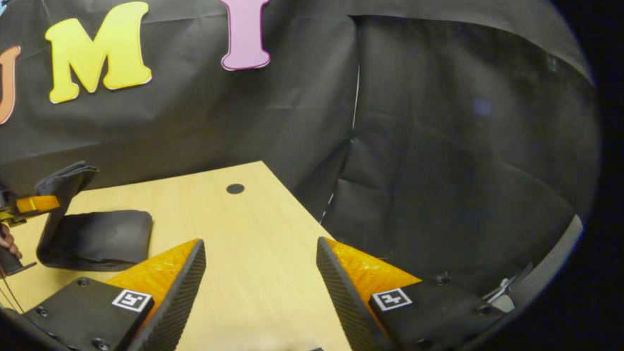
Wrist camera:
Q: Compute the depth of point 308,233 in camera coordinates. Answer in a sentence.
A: Along the camera's viewing axis, point 308,233 is 487 millimetres out.
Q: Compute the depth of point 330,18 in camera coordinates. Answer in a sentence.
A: Along the camera's viewing axis, point 330,18 is 614 millimetres out.
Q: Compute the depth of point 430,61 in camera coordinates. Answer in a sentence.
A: Along the camera's viewing axis, point 430,61 is 569 millimetres out.
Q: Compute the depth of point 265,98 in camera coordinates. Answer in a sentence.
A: Along the camera's viewing axis, point 265,98 is 670 millimetres out.
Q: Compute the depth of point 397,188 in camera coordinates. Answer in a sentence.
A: Along the camera's viewing axis, point 397,188 is 858 millimetres out.
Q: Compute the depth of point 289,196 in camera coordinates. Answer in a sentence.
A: Along the camera's viewing axis, point 289,196 is 612 millimetres out.
